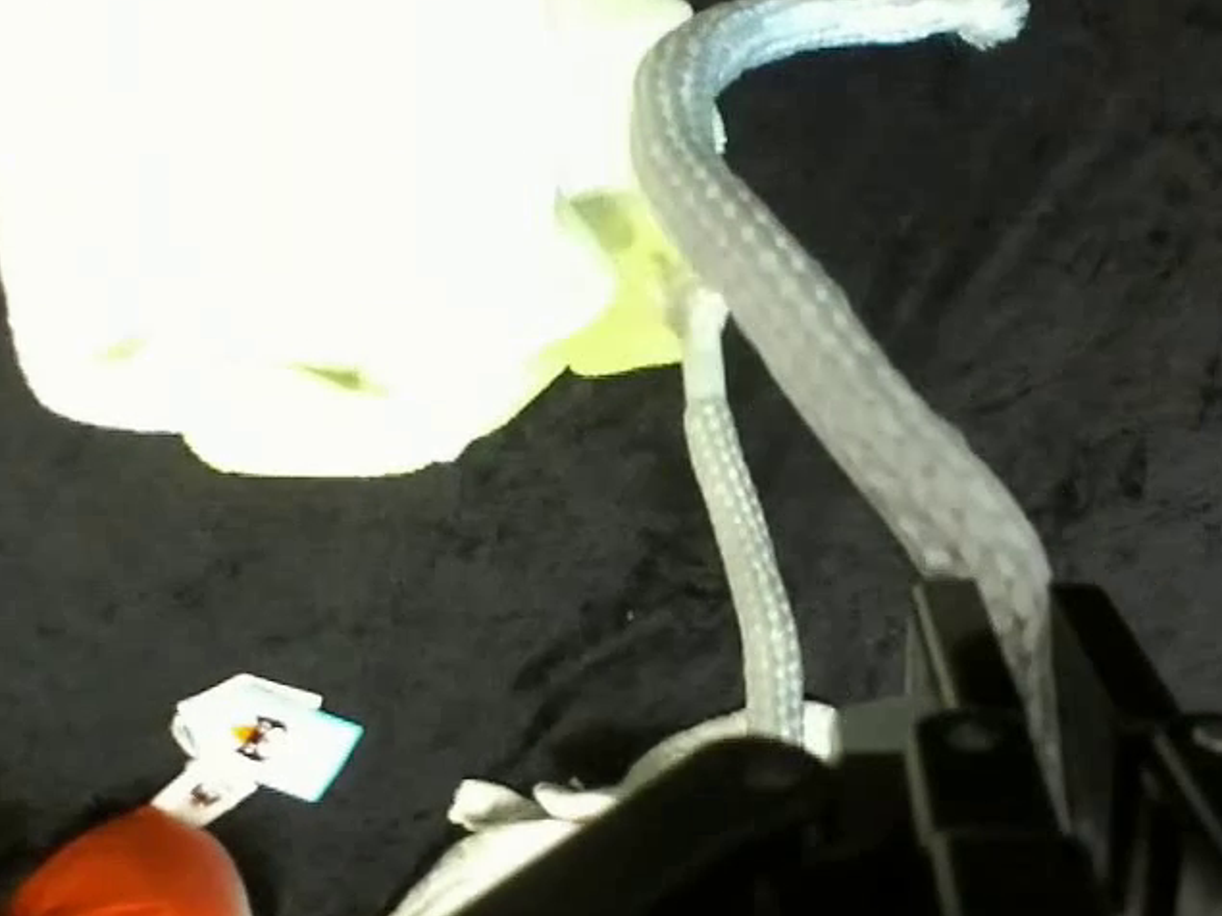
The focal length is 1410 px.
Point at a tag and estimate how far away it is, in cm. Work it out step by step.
Position in the image: (254, 730)
Edge pixels: (178, 710), (346, 759)
Apparent span = sqrt((346 - 178)^2 + (759 - 710)^2) = 175 px
True span ≈ 5.4 cm
Distance = focal length * true span / apparent span = 1410 * 5.4 / 175 = 43.5 cm
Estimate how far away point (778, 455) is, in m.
0.447
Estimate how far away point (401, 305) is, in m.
0.324
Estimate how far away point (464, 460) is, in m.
0.431
